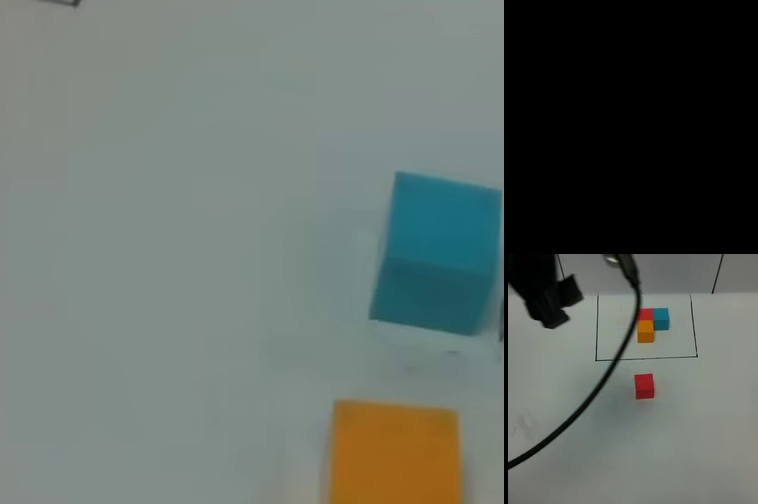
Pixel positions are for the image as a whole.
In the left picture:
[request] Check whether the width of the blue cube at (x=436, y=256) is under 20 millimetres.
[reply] nope
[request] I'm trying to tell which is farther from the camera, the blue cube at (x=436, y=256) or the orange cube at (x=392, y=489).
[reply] the blue cube
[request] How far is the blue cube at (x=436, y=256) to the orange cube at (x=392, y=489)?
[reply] 95 millimetres
